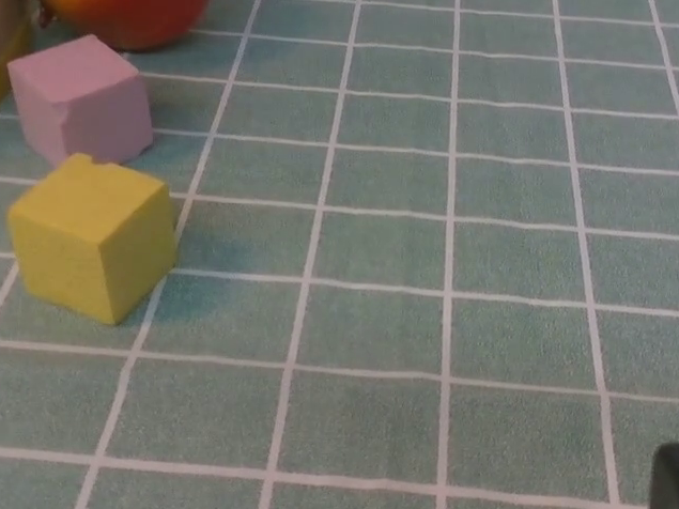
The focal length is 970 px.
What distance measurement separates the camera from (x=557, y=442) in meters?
0.279

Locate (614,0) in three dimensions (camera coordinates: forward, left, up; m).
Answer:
(0.483, -0.137, 0.126)

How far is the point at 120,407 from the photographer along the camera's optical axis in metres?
0.287

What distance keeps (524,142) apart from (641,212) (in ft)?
0.190

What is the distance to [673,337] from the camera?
311 millimetres

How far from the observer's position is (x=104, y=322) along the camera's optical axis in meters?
0.310

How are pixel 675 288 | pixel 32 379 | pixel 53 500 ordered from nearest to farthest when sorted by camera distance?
1. pixel 53 500
2. pixel 32 379
3. pixel 675 288

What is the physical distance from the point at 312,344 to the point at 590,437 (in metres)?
0.090

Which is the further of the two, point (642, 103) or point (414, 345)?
point (642, 103)

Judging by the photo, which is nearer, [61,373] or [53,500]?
[53,500]

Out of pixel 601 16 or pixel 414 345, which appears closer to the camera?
pixel 414 345

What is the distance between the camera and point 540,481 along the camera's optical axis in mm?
268

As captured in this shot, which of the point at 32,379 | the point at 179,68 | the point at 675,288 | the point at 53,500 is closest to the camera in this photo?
the point at 53,500

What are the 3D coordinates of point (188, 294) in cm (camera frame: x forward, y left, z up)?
(32.3, 5.0, -1.3)

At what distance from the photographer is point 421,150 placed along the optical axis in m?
0.387

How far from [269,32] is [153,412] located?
224mm

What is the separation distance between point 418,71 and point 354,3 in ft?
0.217

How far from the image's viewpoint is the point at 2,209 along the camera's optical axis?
353 millimetres

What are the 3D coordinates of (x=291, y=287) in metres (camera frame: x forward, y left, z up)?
(0.326, 0.016, -0.011)

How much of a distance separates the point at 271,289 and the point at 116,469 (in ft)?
0.271

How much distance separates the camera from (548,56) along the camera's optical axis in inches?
17.42

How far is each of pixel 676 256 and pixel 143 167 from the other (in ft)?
0.656

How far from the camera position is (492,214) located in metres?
0.357
